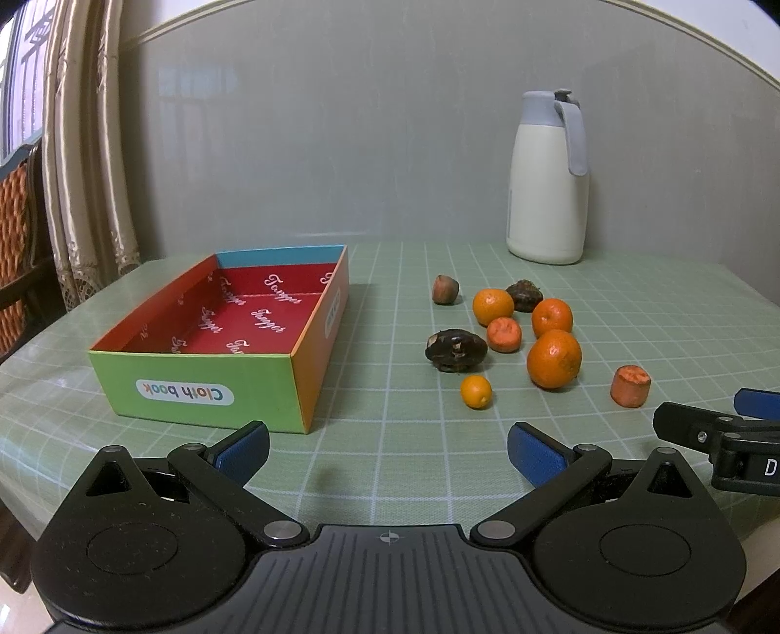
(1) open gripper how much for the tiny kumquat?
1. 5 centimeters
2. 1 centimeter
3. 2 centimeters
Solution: 3
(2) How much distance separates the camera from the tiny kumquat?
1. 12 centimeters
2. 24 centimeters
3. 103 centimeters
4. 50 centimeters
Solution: 2
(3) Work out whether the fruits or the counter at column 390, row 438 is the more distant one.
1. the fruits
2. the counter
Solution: 1
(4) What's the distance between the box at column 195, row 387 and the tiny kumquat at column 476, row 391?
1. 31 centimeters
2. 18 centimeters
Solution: 2
